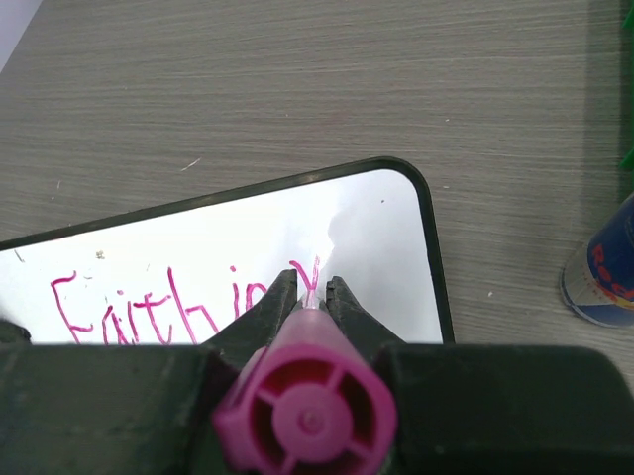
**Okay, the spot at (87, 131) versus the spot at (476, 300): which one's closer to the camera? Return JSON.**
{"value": "spot at (476, 300)"}

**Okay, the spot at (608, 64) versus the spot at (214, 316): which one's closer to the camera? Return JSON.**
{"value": "spot at (214, 316)"}

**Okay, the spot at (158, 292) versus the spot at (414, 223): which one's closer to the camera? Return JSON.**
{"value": "spot at (414, 223)"}

